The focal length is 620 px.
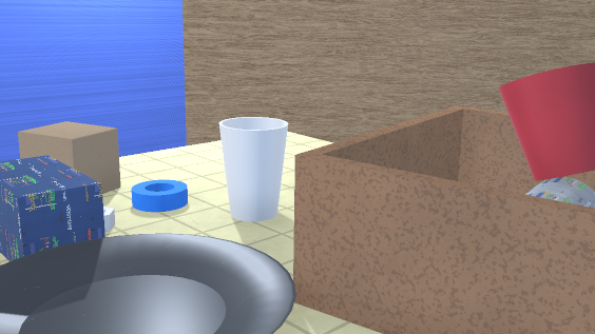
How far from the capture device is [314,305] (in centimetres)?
48.3

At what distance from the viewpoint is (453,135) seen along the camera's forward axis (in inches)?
26.17

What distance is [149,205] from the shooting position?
2.289 feet

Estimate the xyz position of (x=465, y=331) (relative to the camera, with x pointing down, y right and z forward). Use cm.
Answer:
(10.9, 11.2, 40.6)

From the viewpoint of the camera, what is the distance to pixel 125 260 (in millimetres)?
550

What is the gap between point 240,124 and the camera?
2.287 feet

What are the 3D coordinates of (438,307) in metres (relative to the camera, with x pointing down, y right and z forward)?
(0.095, 0.095, 0.415)

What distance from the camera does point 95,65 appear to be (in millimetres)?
1221

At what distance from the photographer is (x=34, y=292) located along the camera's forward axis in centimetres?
49.9

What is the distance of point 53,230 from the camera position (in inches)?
21.59

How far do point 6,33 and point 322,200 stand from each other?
0.861 m

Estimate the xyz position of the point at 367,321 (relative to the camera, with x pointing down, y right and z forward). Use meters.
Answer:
(0.113, 0.052, 0.455)

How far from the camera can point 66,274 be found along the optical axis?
52.6 centimetres
